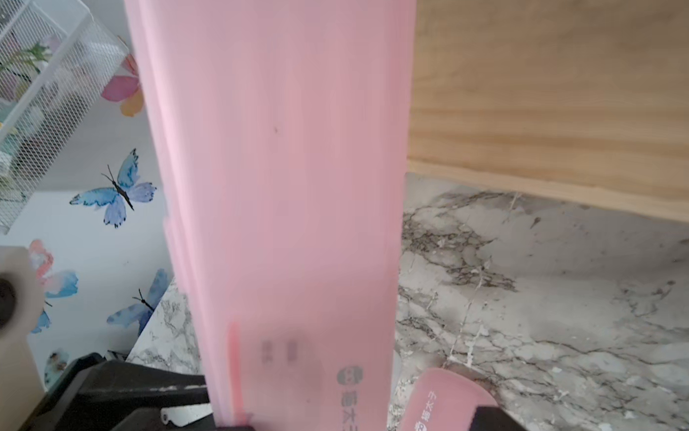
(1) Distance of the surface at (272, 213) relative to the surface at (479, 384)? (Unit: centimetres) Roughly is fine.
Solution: 31
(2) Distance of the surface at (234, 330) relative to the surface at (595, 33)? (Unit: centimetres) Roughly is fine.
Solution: 22
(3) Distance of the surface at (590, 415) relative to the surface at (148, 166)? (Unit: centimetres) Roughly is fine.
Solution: 72
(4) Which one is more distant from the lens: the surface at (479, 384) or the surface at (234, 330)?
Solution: surface at (479, 384)
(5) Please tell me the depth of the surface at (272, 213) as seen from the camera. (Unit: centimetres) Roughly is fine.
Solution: 10
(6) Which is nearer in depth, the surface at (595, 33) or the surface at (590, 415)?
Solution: surface at (595, 33)
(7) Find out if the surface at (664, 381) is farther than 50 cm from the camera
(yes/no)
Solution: no
